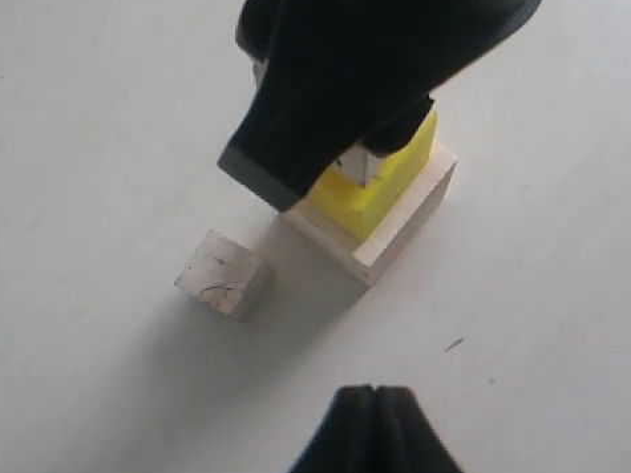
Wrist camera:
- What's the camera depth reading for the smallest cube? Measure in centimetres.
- 38.7 cm.
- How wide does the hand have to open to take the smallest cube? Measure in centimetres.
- 4.8 cm.
